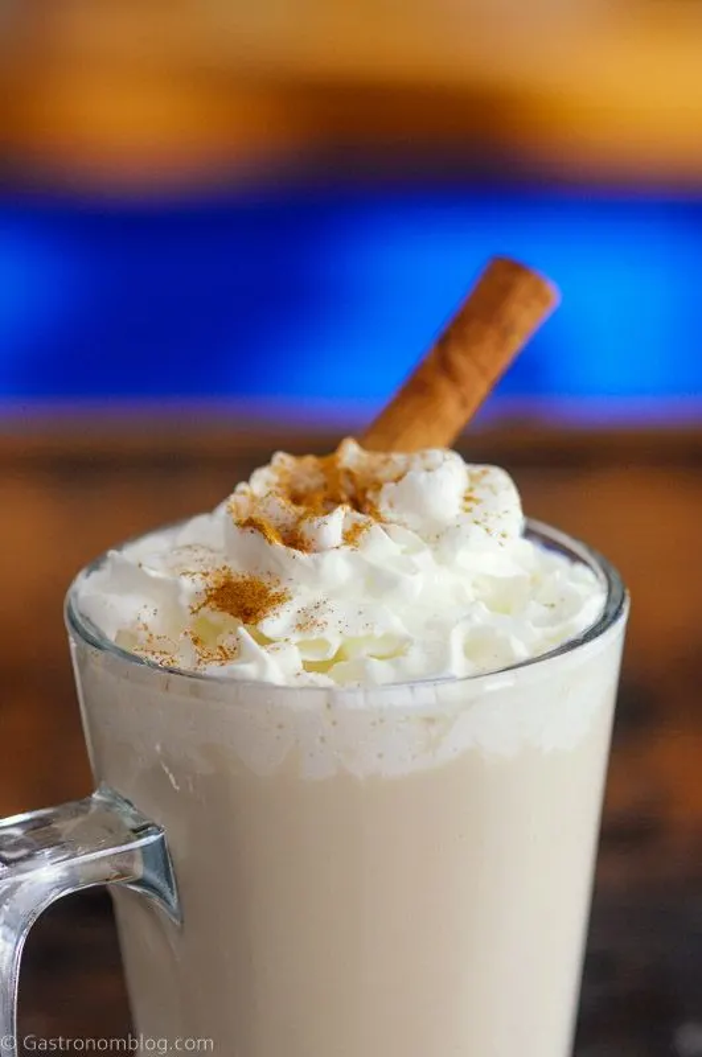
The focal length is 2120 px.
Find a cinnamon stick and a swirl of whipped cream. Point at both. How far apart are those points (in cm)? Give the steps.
Cinnamon stick: at (464, 361), depth ≈ 32.0 cm
Swirl of whipped cream: at (345, 575), depth ≈ 27.5 cm
Offset across the image ≈ 3.6 cm
Depth offset = 32.0 - 27.5 = 4.5 cm
Total distance = √(offset across the image² + depth offset²) = √(3.6² + 4.5²) = 5.8 cm
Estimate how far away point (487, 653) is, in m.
0.265
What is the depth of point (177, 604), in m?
0.276
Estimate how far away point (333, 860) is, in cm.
26.4
